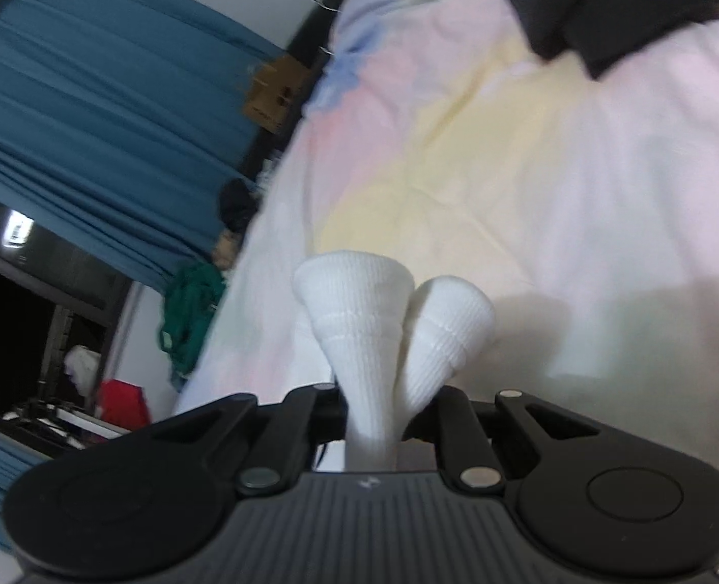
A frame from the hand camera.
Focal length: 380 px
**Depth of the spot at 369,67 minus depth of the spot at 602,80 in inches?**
~14.0 inches

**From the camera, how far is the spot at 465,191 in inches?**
~10.7 inches

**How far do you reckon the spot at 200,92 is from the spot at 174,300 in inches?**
~41.7 inches

